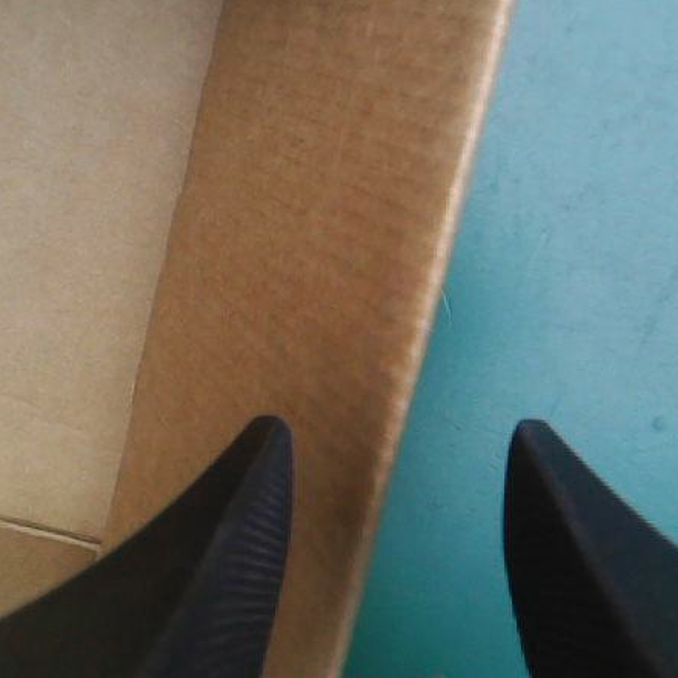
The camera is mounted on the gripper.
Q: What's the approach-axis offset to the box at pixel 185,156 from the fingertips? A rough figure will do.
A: 12 cm.
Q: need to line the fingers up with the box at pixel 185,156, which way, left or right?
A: Left.
